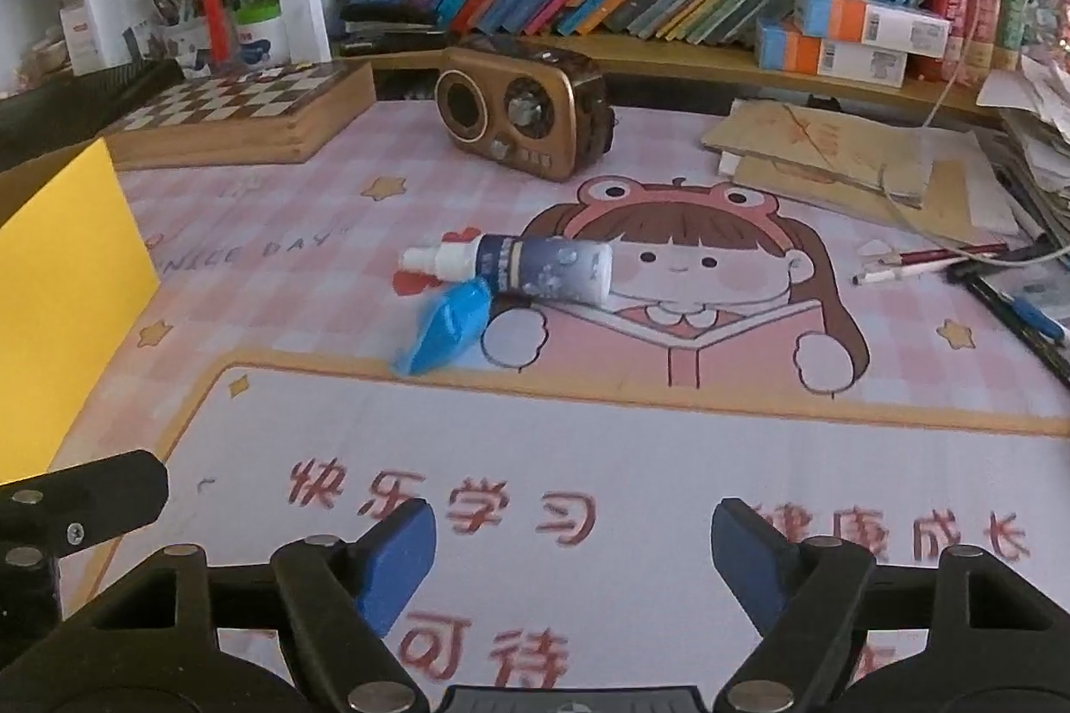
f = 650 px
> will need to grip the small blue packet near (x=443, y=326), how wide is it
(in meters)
0.027
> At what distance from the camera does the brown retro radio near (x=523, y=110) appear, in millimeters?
419
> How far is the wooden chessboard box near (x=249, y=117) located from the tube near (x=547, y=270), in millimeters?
346
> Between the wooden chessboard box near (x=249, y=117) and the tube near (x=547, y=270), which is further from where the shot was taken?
wooden chessboard box
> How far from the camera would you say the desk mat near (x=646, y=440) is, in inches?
11.2
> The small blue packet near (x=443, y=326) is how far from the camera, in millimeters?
299
